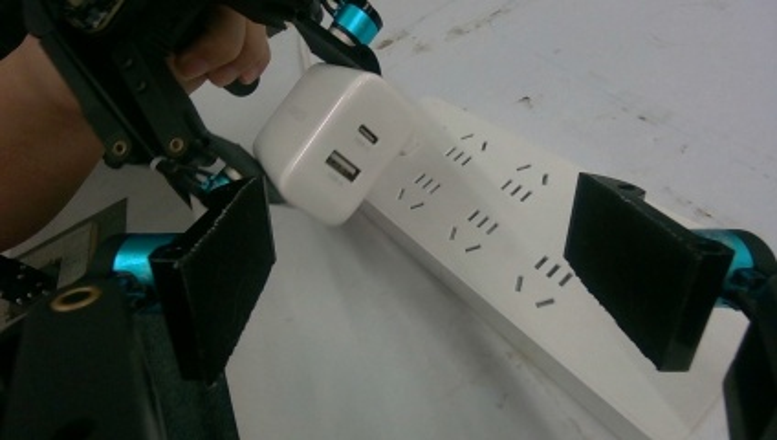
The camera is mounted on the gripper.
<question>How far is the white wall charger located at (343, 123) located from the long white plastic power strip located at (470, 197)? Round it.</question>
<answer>approximately 4 inches</answer>
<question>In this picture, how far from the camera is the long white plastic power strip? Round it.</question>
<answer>approximately 8 inches</answer>
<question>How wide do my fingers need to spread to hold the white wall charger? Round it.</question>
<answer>approximately 2 inches</answer>
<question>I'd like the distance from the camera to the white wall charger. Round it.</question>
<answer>approximately 5 inches</answer>
